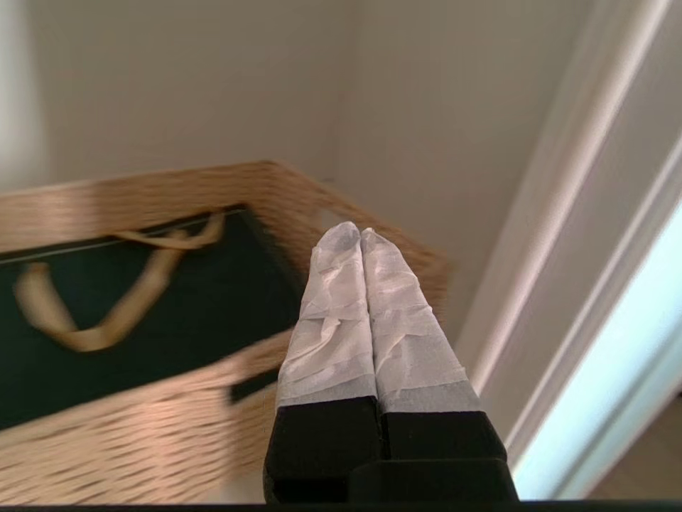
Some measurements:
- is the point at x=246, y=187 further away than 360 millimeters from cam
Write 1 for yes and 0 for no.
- 1
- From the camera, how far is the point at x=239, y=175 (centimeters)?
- About 56.1 centimeters
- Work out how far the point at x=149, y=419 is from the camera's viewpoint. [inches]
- About 10.2 inches
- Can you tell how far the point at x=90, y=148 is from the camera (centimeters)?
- About 58.9 centimeters
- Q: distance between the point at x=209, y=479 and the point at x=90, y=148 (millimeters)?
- About 467 millimeters
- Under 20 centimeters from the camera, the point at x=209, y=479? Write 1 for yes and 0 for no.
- 0
